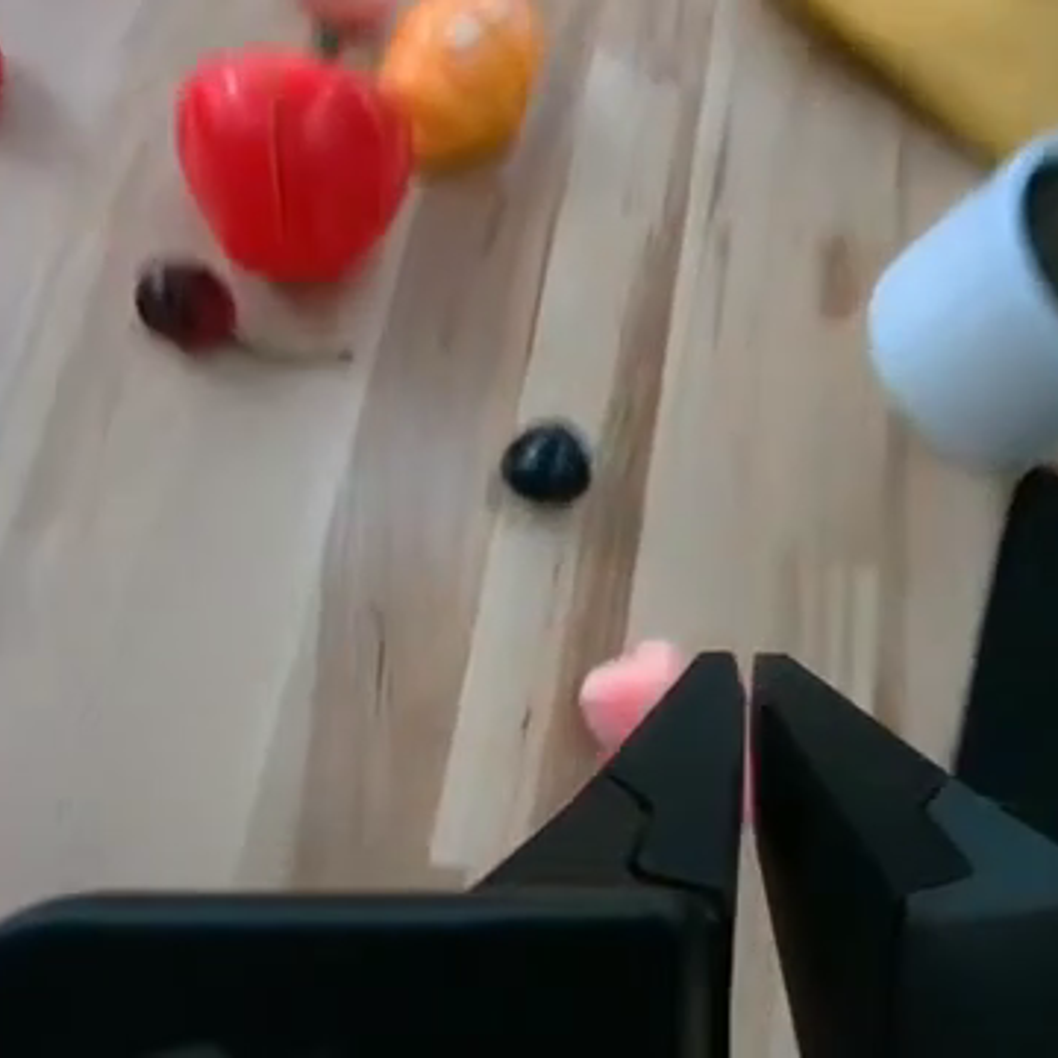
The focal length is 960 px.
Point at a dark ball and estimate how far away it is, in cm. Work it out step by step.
Pixel: (545, 468)
Opposite edges: (501, 462), (589, 462)
Size in pixels = 589 - 501 = 88 px
Actual size: about 2.5 cm
Depth = focal length * actual size / size in pixels = 960 * 2.5 / 88 = 27.3 cm
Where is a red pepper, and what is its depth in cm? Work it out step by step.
Pixel: (292, 133)
Opposite edges: (183, 166), (409, 166)
Size in pixels = 409 - 183 = 226 px
Actual size: about 5.5 cm
Depth = focal length * actual size / size in pixels = 960 * 5.5 / 226 = 23.4 cm
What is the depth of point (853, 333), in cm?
35.2
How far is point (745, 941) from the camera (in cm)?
26.9
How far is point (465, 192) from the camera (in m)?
0.30
